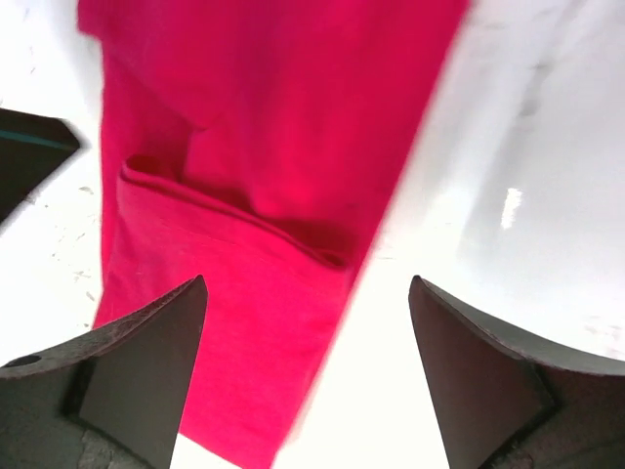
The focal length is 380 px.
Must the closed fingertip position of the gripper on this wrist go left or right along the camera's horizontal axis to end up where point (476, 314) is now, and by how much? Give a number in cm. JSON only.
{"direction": "right", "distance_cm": 4.7}

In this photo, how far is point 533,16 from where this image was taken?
14.9 cm

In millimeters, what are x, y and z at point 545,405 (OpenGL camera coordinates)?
(40, -29, -64)

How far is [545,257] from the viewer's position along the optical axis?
17.8 centimetres

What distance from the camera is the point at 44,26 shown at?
9.09 inches

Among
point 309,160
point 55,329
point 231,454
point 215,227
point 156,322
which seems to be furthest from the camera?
point 55,329

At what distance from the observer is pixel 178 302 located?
0.390ft

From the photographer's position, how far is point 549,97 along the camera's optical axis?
156 mm

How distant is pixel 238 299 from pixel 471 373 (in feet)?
0.464

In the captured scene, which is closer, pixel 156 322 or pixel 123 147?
pixel 156 322

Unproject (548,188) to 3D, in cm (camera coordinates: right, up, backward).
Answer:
(10.5, 2.1, -16.8)

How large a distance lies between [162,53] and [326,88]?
0.258 feet

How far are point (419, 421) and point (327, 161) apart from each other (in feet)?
0.562

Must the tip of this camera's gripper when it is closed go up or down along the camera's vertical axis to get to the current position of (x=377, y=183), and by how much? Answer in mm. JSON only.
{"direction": "up", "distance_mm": 45}

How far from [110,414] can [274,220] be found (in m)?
0.123

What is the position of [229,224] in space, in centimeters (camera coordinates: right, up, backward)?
(-4.1, 0.6, -19.3)

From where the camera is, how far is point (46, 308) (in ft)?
1.085

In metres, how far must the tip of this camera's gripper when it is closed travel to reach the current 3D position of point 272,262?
0.049

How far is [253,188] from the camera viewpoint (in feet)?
0.607

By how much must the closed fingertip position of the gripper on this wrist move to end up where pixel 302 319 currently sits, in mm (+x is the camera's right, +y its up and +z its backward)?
(-3, -24, -55)

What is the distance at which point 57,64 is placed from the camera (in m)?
0.237

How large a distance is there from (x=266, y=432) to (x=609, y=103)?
9.75 inches

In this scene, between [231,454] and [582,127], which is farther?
[231,454]

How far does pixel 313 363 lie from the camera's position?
227 mm

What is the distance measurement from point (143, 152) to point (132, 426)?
16.7cm

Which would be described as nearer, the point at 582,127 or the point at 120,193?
the point at 582,127

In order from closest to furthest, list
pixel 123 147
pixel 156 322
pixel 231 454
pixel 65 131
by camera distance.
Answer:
pixel 156 322 < pixel 65 131 < pixel 123 147 < pixel 231 454
